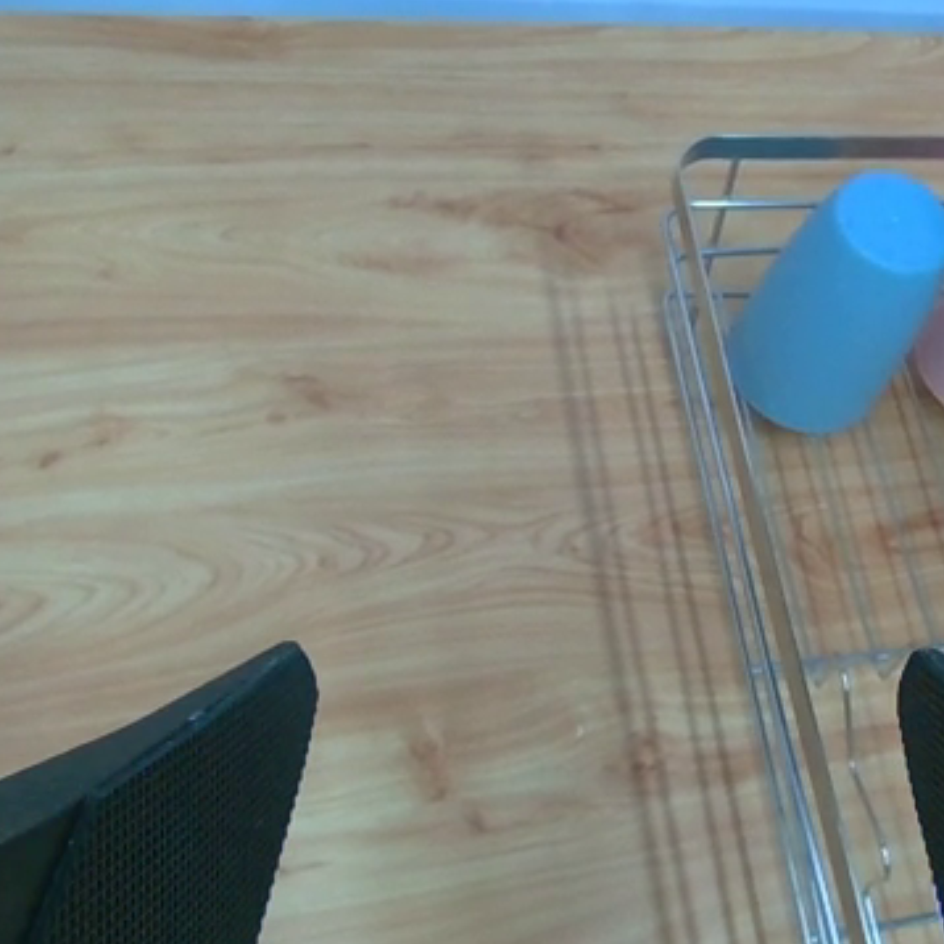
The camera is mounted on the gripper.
1. If we cropped this photo down to only its right half, would the blue cup still be in it?
yes
2. Holding the gripper still, which way must the blue cup be shifted, right or left as the camera sees it, to end up at the gripper?
left
